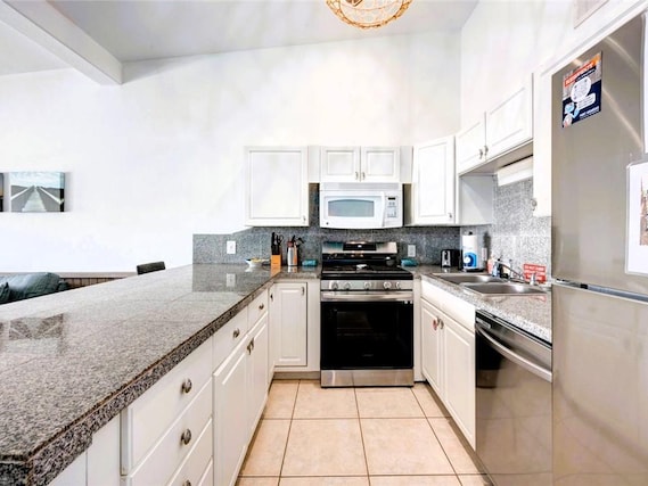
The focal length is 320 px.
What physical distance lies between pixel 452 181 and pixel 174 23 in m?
2.64

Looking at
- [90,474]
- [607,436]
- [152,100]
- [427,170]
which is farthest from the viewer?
[152,100]

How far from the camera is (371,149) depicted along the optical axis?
2774mm

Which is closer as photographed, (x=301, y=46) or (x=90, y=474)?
(x=90, y=474)

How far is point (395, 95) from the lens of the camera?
310 cm

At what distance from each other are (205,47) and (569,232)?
3.37 meters

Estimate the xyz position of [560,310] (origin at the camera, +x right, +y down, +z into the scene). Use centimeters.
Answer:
(68, 19, 89)

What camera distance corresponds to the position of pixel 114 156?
3.19m

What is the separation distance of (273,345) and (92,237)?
2.21m

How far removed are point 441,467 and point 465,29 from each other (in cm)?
351

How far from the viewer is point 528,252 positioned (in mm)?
2053

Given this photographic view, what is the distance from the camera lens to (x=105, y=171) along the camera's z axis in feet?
10.5

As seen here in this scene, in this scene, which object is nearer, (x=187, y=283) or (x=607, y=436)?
(x=607, y=436)

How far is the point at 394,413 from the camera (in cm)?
214

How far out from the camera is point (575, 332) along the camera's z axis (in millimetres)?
843

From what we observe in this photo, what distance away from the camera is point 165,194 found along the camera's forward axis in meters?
3.18

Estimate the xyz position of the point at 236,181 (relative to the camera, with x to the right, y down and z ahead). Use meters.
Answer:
(-0.87, -0.61, 3.17)

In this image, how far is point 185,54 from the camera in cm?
312

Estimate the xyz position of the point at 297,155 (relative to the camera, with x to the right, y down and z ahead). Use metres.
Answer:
(-0.23, -0.77, 2.77)

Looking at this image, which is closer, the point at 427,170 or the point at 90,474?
the point at 90,474

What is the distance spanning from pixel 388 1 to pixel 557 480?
117 inches

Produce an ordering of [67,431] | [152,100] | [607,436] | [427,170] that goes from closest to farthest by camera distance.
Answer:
[67,431]
[607,436]
[427,170]
[152,100]

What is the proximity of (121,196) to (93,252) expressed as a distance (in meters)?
0.63
